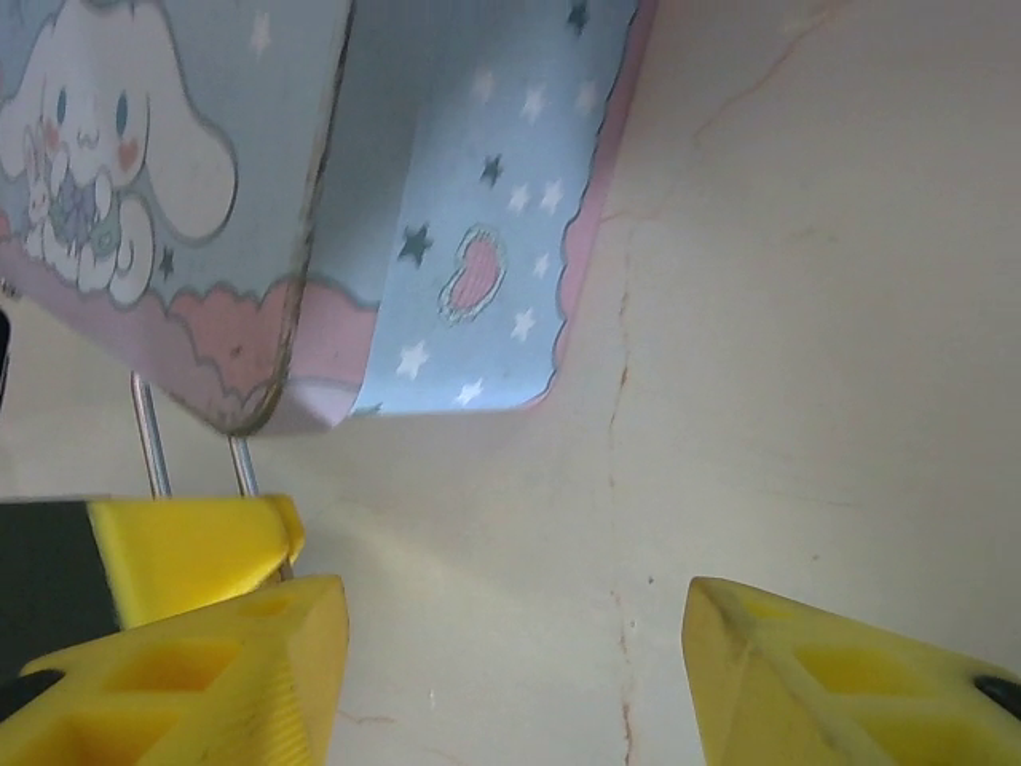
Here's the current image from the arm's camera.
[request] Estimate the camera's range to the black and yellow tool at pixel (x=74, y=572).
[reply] About 5.0 in.
